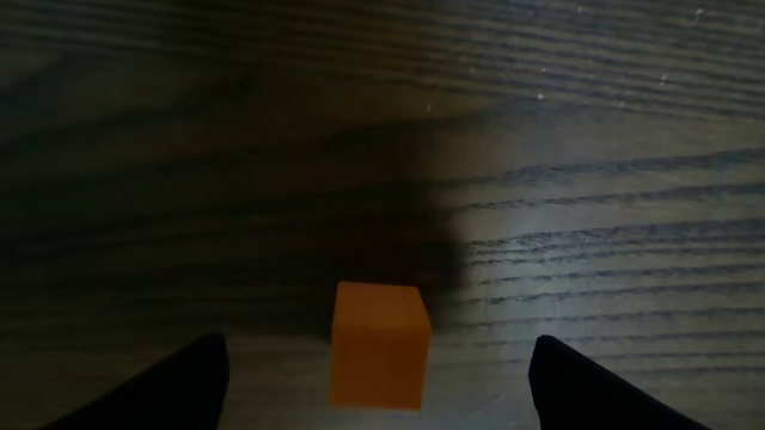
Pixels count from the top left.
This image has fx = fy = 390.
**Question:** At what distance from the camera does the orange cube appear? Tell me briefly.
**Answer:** Close to 0.10 m.

